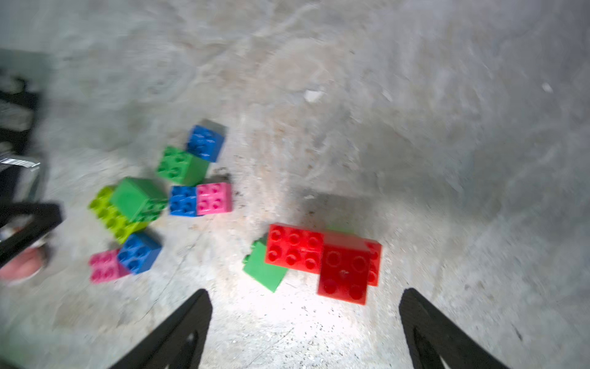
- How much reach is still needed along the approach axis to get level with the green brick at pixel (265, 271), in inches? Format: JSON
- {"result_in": 3}
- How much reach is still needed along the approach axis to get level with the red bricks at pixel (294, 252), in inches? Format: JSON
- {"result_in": 3}
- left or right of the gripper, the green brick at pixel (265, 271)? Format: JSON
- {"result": "left"}
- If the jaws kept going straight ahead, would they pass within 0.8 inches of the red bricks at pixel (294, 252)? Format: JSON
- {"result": false}
